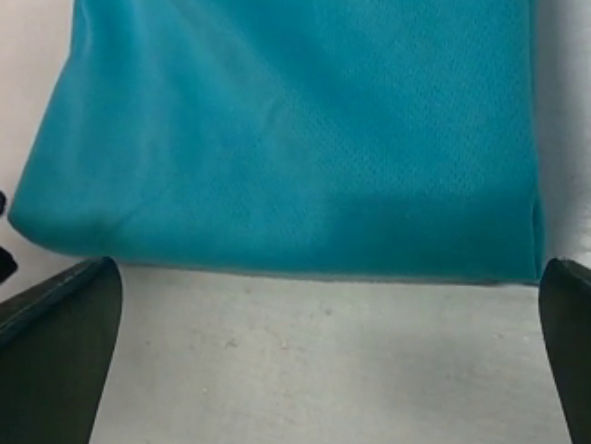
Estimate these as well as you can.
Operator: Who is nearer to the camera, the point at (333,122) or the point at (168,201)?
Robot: point at (333,122)
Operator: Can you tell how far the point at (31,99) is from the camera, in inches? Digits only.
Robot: 14.2
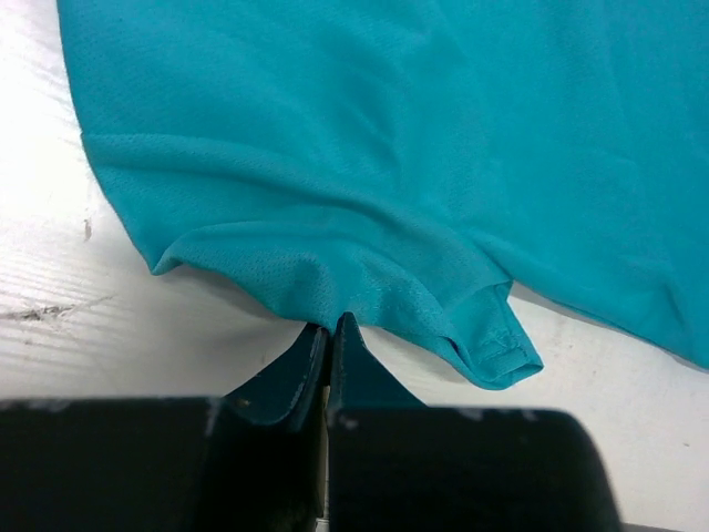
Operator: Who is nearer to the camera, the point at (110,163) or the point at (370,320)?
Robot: point at (110,163)
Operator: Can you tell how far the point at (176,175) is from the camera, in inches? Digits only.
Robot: 5.5
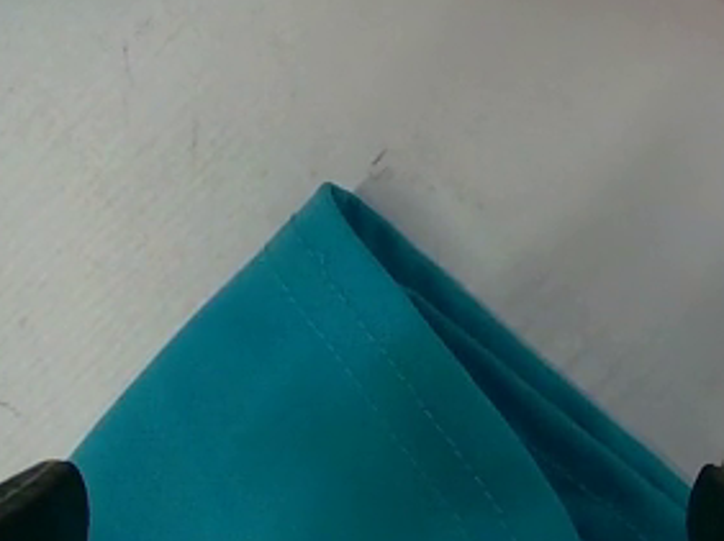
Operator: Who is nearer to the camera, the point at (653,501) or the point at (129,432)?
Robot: point at (653,501)
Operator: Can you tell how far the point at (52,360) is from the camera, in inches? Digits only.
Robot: 8.7
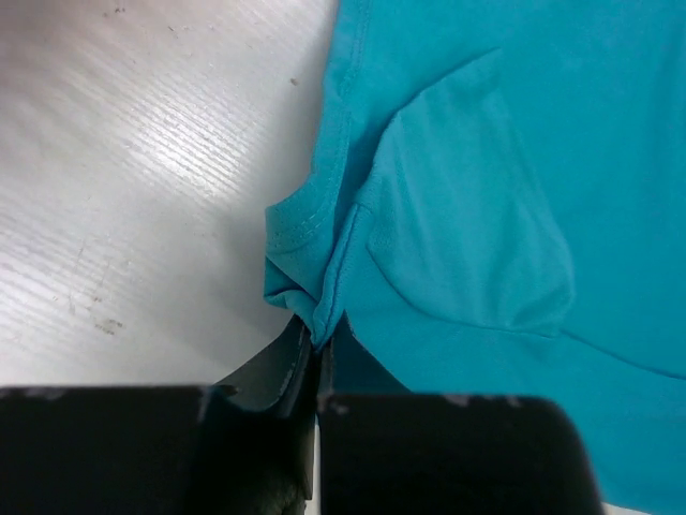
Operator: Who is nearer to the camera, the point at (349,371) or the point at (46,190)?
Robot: point at (349,371)
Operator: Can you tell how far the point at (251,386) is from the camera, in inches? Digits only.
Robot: 3.0
